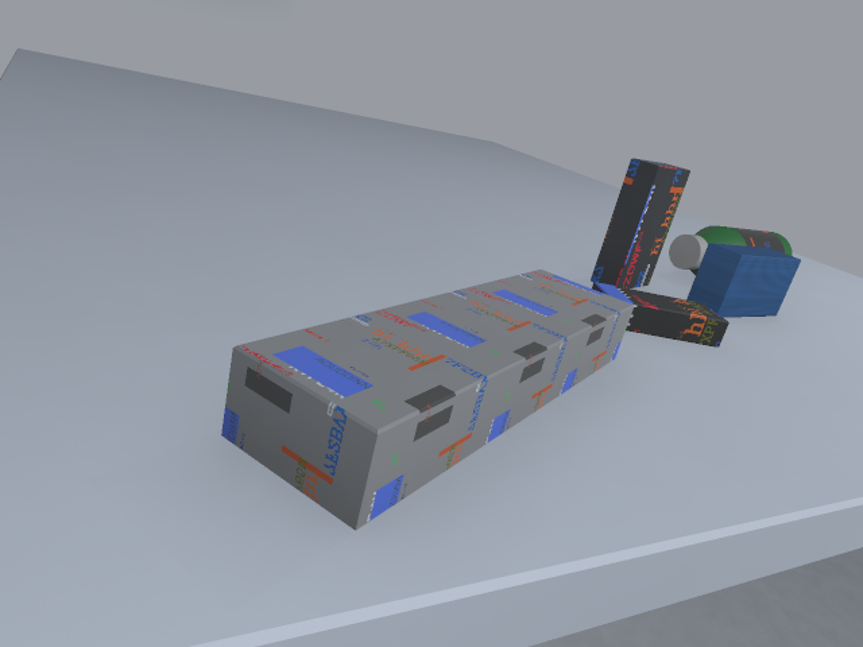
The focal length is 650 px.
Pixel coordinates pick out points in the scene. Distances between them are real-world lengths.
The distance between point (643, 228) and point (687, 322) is 9.9 centimetres.
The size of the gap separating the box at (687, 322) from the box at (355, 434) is 4.7 centimetres.
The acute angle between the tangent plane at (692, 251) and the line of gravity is 0°.
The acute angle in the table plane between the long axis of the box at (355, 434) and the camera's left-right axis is 55°.
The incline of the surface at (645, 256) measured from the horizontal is 90°.
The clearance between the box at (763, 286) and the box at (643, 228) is 3.5 centimetres.
